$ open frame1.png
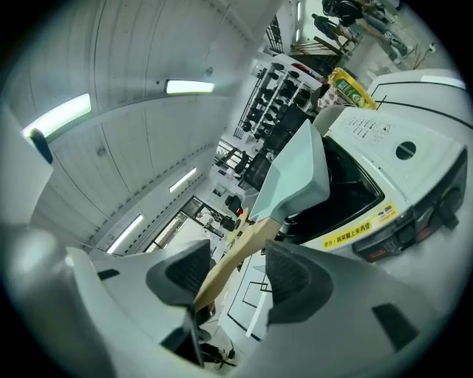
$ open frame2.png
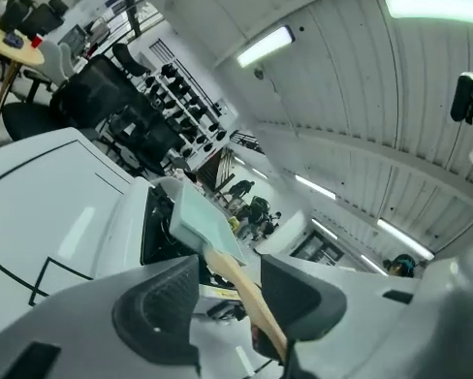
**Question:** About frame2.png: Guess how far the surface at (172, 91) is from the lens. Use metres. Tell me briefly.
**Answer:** Looks like 2.28 m.

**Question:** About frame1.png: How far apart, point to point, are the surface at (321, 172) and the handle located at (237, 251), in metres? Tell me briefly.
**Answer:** That's roughly 0.12 m.

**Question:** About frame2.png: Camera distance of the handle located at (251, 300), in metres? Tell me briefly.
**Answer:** Depth: 0.12 m.

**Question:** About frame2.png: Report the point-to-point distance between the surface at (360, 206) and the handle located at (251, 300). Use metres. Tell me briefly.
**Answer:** Looks like 3.84 m.

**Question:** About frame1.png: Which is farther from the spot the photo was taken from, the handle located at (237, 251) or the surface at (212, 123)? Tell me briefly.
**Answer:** It's the surface at (212, 123).

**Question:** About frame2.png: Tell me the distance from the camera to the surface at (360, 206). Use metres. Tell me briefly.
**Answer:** Depth: 2.77 m.

